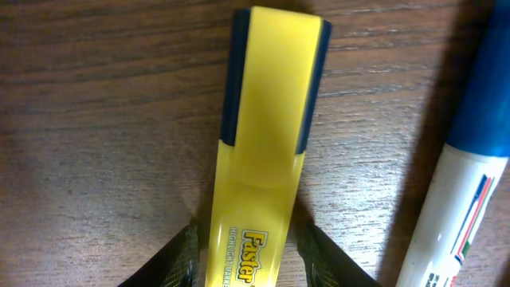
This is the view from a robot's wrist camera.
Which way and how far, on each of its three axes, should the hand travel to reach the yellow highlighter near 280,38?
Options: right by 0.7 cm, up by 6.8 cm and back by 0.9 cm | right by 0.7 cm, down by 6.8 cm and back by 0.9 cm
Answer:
right by 0.7 cm, up by 6.8 cm and back by 0.9 cm
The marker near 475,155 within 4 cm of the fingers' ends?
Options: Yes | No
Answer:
No
